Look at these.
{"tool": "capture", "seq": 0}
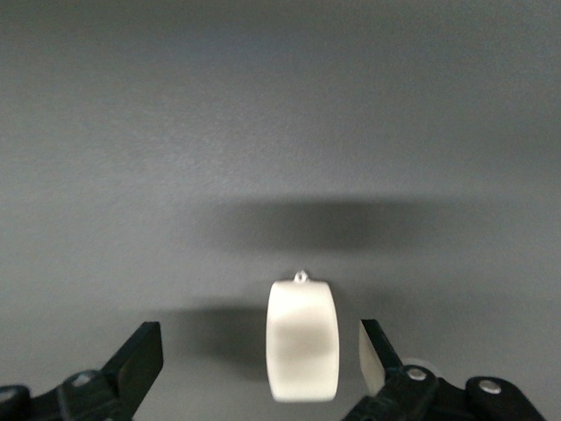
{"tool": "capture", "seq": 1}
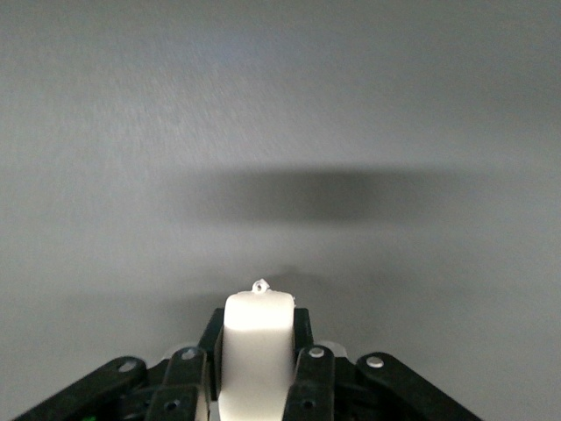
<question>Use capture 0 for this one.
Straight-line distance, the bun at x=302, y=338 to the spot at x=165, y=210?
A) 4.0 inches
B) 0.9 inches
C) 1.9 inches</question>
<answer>A) 4.0 inches</answer>
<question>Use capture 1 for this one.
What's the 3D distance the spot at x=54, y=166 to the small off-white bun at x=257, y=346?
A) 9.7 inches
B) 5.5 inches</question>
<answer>B) 5.5 inches</answer>
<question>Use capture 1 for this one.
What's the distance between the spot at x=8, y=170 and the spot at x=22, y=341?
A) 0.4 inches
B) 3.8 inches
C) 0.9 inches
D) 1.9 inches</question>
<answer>B) 3.8 inches</answer>
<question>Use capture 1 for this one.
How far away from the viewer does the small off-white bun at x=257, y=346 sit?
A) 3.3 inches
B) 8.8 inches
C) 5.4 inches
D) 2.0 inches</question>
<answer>C) 5.4 inches</answer>
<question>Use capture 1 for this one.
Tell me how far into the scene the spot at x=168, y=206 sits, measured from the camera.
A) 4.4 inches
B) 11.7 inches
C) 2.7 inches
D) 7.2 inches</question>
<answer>D) 7.2 inches</answer>
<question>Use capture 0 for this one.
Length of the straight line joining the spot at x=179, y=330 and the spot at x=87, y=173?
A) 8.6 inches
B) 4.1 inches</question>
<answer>B) 4.1 inches</answer>
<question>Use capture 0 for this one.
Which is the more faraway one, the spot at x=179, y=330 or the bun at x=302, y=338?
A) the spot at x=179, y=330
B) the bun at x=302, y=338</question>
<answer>A) the spot at x=179, y=330</answer>
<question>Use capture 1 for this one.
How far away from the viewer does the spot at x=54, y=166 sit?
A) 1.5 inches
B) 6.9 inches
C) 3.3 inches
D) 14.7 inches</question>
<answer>B) 6.9 inches</answer>
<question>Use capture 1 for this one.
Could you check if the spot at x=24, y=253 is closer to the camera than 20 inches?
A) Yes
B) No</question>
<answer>A) Yes</answer>
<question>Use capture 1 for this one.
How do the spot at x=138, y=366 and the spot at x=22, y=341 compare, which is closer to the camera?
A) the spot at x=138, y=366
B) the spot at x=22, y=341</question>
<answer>A) the spot at x=138, y=366</answer>
